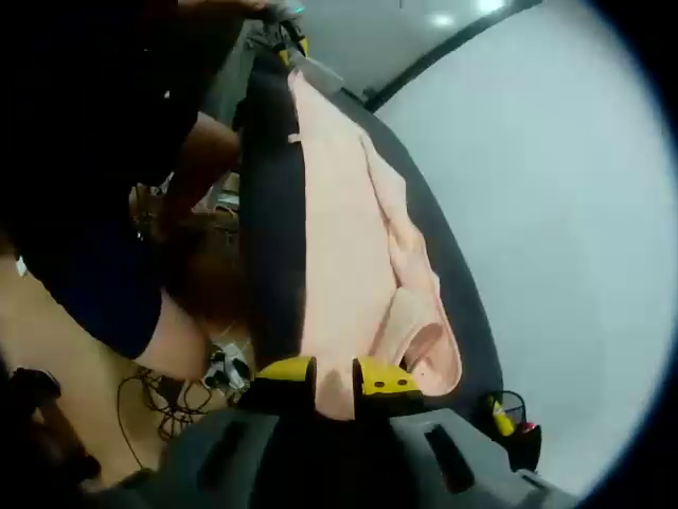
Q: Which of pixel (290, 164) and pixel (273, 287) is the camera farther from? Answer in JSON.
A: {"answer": "pixel (290, 164)"}
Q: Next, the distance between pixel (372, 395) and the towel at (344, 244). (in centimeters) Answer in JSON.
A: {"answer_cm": 18.8}
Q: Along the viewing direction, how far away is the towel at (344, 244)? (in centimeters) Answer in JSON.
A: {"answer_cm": 25.0}
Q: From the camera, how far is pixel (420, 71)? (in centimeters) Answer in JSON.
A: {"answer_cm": 81.4}
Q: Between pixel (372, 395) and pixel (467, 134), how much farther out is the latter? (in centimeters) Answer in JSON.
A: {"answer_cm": 59.8}
